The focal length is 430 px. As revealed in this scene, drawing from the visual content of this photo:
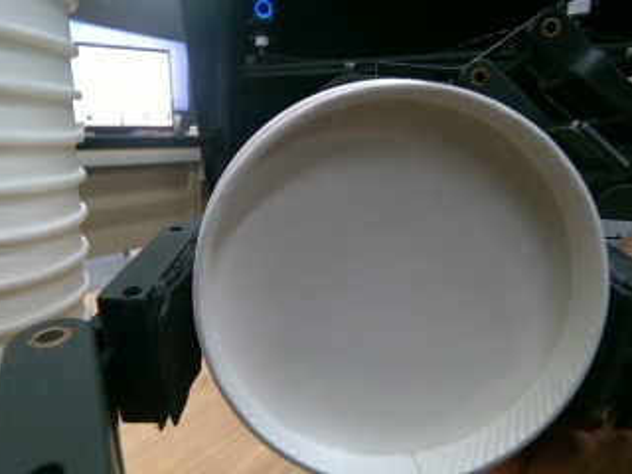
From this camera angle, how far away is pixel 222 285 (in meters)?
0.080

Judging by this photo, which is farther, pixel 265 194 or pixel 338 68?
pixel 338 68

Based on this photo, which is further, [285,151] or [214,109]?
[214,109]

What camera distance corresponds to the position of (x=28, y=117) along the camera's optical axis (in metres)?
0.128

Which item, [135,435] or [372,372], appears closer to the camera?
[372,372]

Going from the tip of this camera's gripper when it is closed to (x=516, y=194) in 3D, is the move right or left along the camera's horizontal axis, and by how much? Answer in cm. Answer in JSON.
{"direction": "right", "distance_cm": 2.6}

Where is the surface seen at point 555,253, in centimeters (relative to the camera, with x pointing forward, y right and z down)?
(7.9, 4.5, 0.3)

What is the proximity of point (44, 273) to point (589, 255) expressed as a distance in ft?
0.490

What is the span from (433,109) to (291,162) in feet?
0.090

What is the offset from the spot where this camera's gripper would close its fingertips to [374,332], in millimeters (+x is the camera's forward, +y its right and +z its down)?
(-31, 0, 11)

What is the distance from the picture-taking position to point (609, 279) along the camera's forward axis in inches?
3.07

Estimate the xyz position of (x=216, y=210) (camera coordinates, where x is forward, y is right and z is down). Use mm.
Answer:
(77, -18, -5)

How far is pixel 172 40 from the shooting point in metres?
2.034

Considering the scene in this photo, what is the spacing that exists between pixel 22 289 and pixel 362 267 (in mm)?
111

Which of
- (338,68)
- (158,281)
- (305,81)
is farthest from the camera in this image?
(305,81)

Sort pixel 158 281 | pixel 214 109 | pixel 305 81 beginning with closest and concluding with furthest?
pixel 158 281
pixel 305 81
pixel 214 109

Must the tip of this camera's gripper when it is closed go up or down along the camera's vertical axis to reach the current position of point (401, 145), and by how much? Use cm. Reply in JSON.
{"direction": "up", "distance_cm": 2.5}

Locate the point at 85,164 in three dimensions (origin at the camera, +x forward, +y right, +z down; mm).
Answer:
(1556, -831, -260)

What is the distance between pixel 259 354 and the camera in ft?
0.264

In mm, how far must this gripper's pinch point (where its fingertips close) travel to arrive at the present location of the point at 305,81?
1307

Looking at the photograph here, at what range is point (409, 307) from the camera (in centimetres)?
8.2

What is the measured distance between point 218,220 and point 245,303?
0.016 meters

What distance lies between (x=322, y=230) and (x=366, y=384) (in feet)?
0.100

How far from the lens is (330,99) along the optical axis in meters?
0.073

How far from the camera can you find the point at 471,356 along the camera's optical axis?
0.081 metres

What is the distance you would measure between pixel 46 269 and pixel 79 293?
0.069 feet

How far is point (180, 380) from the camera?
0.262ft
